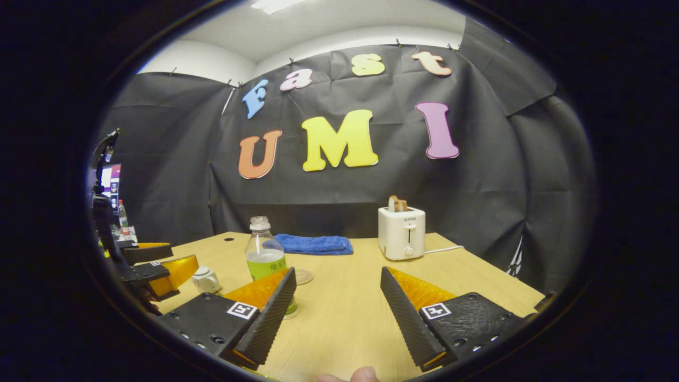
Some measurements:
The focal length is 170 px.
Input: Point [419, 229] or point [257, 295]: which one is nearer the camera?
(A) point [257, 295]
(B) point [419, 229]
Output: A
Input: Point [298, 266] or point [199, 243]: which one is nearer the camera?
(A) point [298, 266]
(B) point [199, 243]
Output: A
Input: Point [229, 254] or point [321, 274]: which one is nearer the camera?
(A) point [229, 254]
(B) point [321, 274]
Output: B
